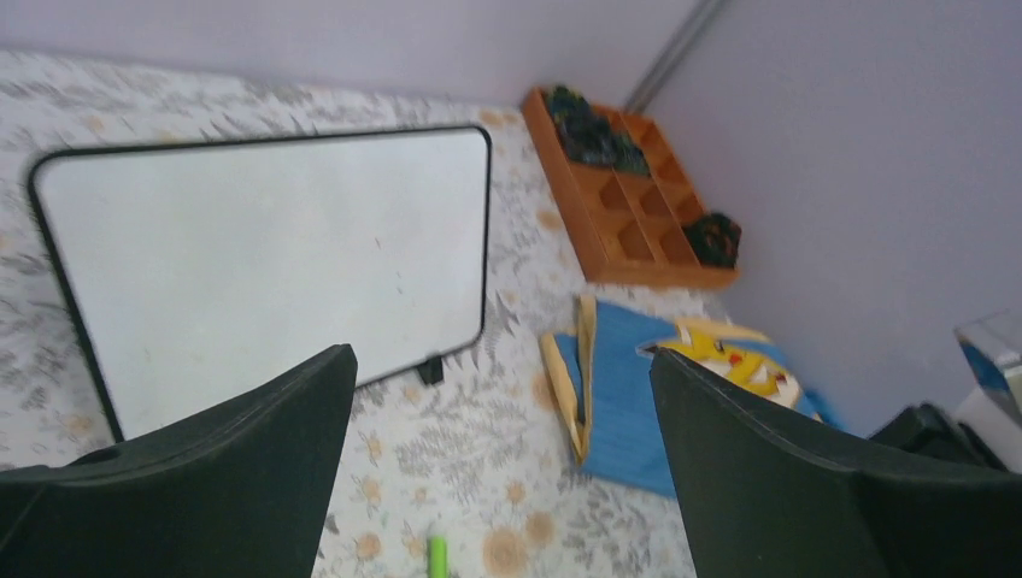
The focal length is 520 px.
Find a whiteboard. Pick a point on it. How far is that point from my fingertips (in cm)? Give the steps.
Where the fingertips would meet: pixel (505, 360), depth ~ 14.9 cm
Whiteboard: pixel (253, 252), depth ~ 33.7 cm
Ahead = object depth - fingertip depth = 33.7 - 14.9 = 18.8 cm
Right of the fingertips ~ -16.8 cm
Down from the fingertips ~ -4.6 cm
Total distance = sqrt(ahead**2 + right**2 + down**2) = sqrt(18.8**2 + (-16.8)**2 + (-4.6)**2) = 25.6 cm
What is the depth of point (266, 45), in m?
0.596
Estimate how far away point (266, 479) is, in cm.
9.4
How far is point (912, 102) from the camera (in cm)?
62.5
